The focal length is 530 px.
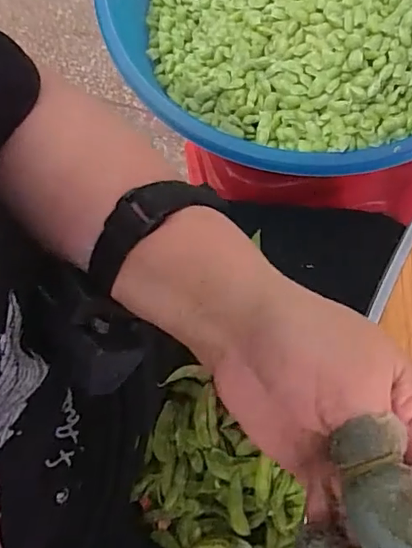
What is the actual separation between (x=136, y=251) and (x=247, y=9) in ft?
1.038

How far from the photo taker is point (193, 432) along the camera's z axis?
0.487 meters

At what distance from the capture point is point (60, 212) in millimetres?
278

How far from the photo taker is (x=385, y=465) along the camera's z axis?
16.7 centimetres

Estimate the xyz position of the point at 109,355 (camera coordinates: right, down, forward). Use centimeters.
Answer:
(-4.4, 3.7, 27.1)

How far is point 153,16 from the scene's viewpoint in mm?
535

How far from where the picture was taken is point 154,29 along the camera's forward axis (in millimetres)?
534

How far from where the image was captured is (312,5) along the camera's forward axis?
1.330 ft

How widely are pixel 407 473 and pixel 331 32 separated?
1.154 ft

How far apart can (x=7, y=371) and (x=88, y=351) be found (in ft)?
0.116

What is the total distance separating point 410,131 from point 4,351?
345 millimetres

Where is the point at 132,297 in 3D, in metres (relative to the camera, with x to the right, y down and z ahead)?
(-0.033, 0.010, 0.266)

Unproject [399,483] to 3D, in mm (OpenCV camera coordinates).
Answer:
(61, 64, 164)

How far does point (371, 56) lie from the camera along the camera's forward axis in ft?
1.304

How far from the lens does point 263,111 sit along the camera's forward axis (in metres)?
0.448

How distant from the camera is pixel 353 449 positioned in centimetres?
17.1
